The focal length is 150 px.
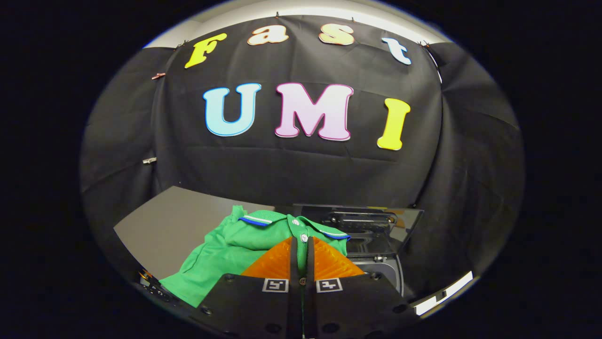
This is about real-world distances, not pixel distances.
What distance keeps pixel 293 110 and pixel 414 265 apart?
1.339 meters

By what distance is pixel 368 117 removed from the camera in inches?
25.00

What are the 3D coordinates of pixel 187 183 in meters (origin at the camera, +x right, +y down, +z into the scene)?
(-0.825, 0.062, 0.859)

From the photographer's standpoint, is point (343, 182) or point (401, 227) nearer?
point (401, 227)

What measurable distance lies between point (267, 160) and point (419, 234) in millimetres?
1078

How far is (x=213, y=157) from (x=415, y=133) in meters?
1.117

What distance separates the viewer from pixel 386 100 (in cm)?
58.3

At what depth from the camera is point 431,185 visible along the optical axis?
68.4 centimetres

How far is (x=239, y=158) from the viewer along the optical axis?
76.2 cm

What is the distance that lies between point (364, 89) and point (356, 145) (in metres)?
0.326

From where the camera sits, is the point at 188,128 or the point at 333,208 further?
the point at 188,128

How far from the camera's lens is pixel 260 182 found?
819 mm

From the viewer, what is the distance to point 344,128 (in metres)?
0.672

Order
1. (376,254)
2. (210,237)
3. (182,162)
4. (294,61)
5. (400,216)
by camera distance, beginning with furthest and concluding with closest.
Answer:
(182,162)
(294,61)
(376,254)
(400,216)
(210,237)

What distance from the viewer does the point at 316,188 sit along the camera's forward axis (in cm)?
81.7

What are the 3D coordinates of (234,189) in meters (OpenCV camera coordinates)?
(-0.413, 0.087, 0.846)

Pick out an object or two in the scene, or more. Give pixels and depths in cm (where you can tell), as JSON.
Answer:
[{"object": "green polo shirt", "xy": [225, 249]}, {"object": "white button", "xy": [304, 238]}, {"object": "washing machine", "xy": [381, 263], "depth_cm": 37.1}, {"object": "black cloth wall", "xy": [301, 174], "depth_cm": 78.7}]

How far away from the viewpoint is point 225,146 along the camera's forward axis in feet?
2.401
